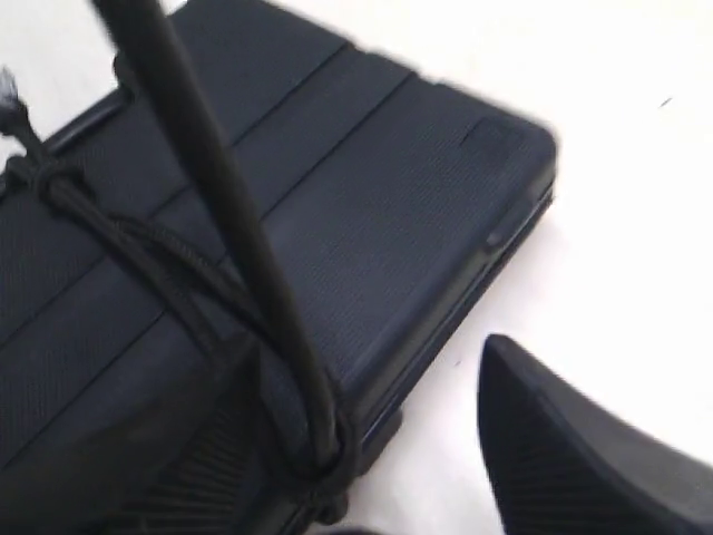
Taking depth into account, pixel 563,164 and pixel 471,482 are 16.0 cm apart.
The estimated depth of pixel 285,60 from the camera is 25.9 cm.
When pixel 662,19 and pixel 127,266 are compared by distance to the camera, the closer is pixel 127,266.
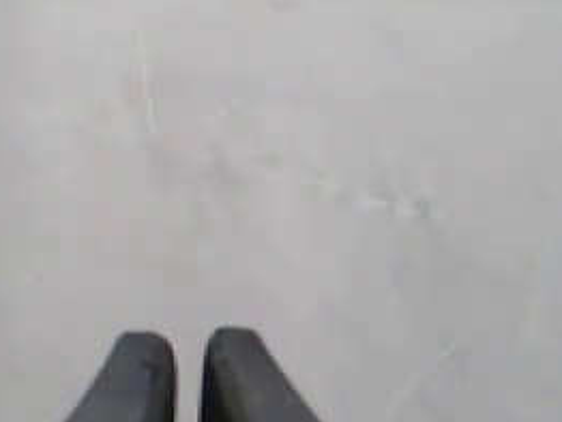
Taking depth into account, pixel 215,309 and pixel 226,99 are 17.7 cm apart.
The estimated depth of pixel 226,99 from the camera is 88.3 cm.
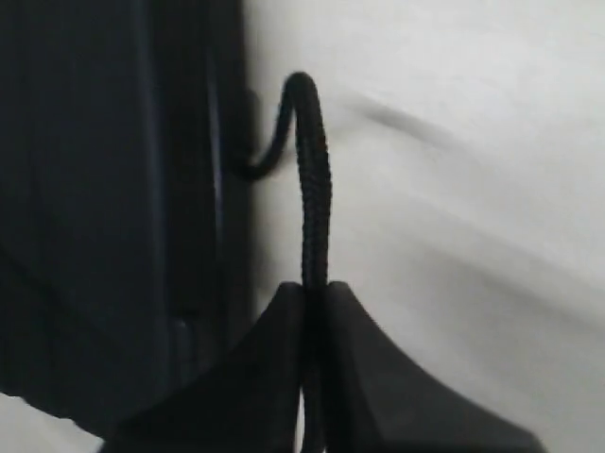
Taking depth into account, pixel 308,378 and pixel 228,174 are 10.8 cm apart.
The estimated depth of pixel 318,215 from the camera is 11.2 cm.
